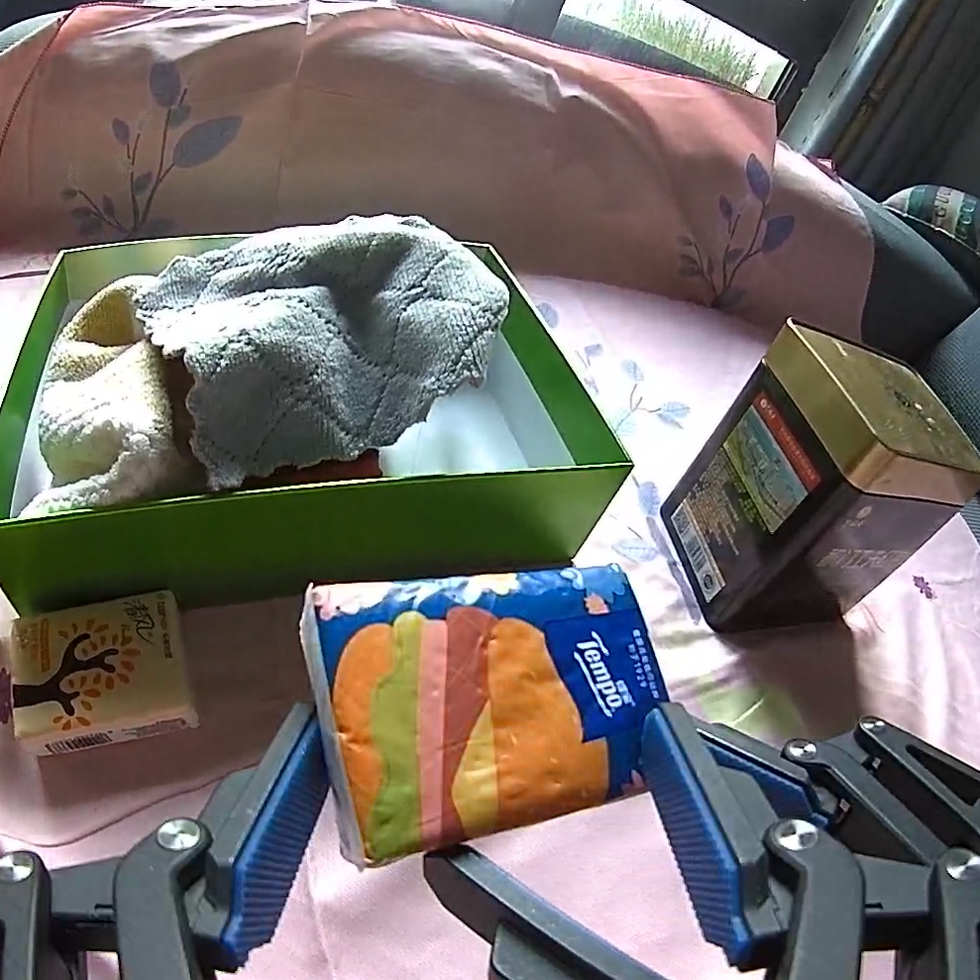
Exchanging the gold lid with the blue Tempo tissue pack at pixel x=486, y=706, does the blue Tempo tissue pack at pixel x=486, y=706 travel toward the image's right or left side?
right
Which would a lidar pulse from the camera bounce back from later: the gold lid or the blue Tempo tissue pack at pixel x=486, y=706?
the gold lid
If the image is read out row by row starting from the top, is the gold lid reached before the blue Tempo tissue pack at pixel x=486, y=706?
yes
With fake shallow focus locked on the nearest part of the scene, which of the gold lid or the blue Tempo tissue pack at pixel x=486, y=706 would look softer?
the gold lid
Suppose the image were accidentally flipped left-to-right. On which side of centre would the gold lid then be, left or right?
left
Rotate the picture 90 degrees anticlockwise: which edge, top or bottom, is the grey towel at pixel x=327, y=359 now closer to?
bottom
